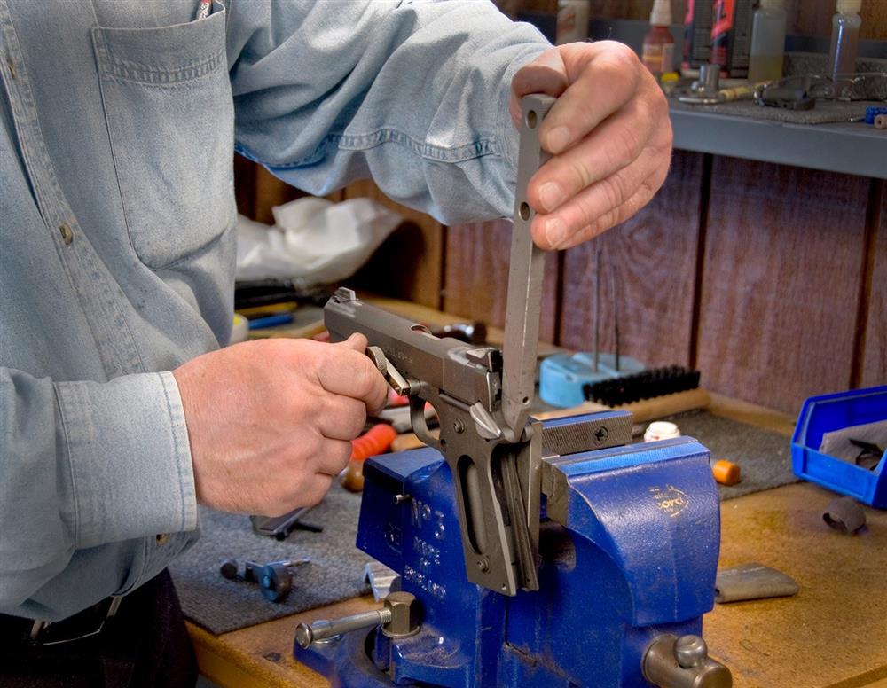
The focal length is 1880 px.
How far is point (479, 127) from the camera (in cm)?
115.7
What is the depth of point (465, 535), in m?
1.016
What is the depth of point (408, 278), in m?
2.006
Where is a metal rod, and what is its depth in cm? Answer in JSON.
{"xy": [597, 309], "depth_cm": 175.2}
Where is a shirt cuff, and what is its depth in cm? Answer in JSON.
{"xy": [128, 457], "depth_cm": 98.0}
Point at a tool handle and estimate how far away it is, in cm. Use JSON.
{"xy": [523, 274], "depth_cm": 94.3}
